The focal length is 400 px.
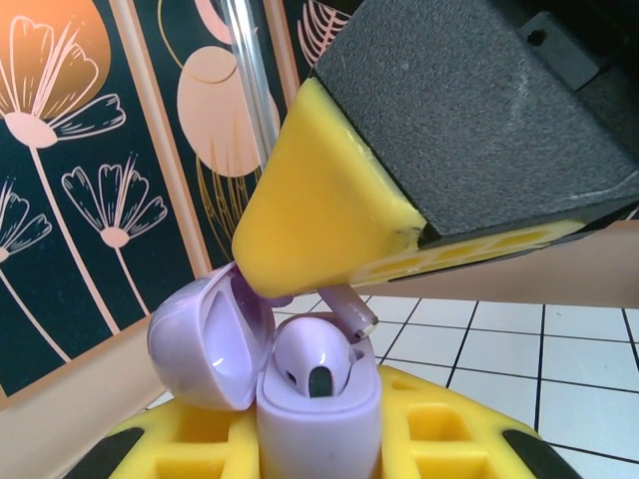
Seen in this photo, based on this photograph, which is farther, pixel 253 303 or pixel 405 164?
pixel 253 303

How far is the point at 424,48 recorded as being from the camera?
2.52 inches

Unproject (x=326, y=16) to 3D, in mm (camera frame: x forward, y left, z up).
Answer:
(719, -17, 413)

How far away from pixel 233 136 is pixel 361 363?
0.78 m

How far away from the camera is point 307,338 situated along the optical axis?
0.234ft

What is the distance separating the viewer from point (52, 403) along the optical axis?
1.654 ft

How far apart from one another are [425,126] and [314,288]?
0.120 feet

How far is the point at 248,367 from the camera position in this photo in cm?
7.5

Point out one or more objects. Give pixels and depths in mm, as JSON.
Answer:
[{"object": "lid", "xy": [205, 340], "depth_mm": 70}, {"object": "lilac charging case", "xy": [318, 424], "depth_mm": 62}]

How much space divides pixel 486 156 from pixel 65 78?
0.63 metres

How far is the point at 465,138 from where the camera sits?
60mm

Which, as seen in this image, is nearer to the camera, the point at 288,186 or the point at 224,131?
the point at 288,186

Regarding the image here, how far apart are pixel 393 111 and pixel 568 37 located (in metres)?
0.03

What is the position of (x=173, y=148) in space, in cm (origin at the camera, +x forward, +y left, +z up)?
(67.5, 24.7, 16.0)

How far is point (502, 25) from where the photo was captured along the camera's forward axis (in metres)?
0.06

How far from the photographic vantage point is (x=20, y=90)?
19.12 inches

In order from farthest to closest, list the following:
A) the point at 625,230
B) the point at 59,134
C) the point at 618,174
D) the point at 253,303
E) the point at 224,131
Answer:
the point at 224,131 > the point at 625,230 > the point at 59,134 > the point at 253,303 > the point at 618,174

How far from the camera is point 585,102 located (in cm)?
6.0
